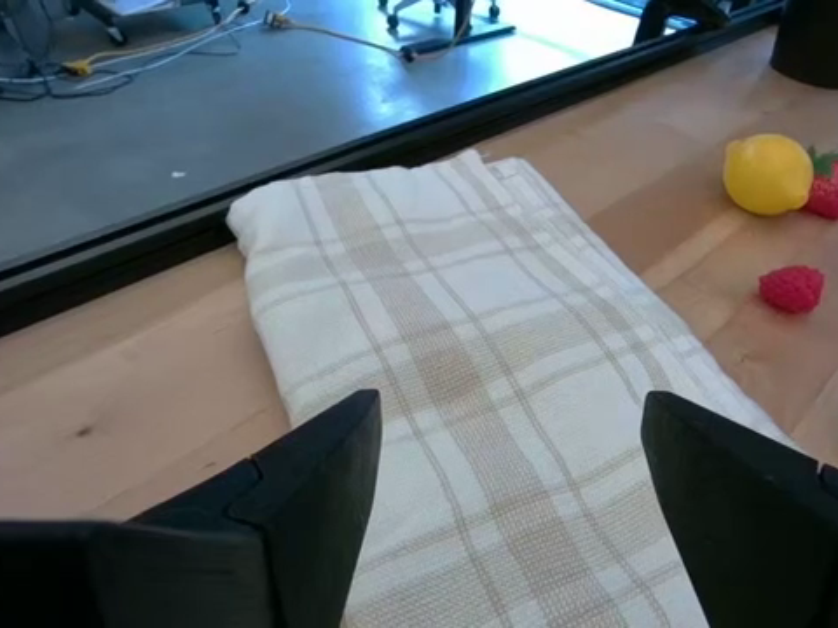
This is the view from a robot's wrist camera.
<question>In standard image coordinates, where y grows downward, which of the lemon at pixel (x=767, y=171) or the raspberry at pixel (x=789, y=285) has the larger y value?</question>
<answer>the raspberry</answer>
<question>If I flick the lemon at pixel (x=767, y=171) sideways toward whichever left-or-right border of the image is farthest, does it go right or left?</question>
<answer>left</answer>
